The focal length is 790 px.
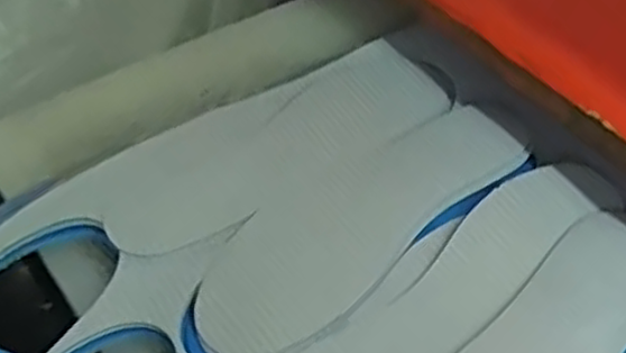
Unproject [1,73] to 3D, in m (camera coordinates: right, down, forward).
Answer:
(-0.236, -0.076, 0.636)

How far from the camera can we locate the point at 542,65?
0.503 metres

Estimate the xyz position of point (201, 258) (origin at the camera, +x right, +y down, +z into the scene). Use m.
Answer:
(-0.070, 0.052, 0.505)

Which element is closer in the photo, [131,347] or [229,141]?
[131,347]

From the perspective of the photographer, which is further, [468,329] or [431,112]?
[431,112]

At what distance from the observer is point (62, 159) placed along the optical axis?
65.5 centimetres

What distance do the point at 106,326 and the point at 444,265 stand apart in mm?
209

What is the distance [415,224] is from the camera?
0.513 meters

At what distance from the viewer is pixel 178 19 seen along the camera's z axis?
694mm

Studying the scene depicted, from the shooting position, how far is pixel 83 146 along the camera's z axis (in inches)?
26.02

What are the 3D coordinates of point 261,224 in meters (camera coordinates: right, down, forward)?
(-0.033, 0.032, 0.519)

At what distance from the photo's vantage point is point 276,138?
562 millimetres

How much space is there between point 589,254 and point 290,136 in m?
0.221

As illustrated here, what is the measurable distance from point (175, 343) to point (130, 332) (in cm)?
3.4

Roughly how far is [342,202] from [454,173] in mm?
80

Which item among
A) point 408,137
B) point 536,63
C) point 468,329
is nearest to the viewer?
point 468,329

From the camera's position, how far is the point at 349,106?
58.6cm

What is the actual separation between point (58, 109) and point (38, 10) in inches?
2.89

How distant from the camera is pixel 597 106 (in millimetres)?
475

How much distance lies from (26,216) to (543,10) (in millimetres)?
356

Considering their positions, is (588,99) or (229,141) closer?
(588,99)

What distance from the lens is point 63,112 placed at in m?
0.636

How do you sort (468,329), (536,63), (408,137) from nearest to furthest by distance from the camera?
(468,329), (536,63), (408,137)
